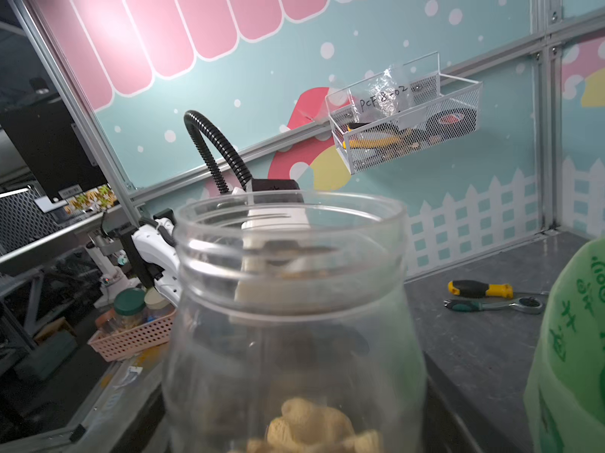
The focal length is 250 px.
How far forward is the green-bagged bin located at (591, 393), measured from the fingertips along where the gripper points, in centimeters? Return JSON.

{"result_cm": 4.7}

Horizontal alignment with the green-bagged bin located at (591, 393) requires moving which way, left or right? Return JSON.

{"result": "right"}

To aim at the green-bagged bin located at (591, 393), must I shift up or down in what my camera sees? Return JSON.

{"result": "down"}

